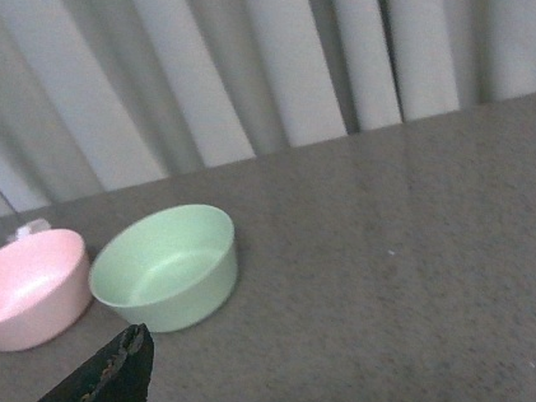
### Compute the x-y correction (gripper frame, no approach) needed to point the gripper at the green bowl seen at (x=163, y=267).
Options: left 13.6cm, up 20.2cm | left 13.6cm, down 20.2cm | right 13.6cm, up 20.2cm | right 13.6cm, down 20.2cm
left 13.6cm, down 20.2cm

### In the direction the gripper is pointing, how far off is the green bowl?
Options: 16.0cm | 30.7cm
30.7cm

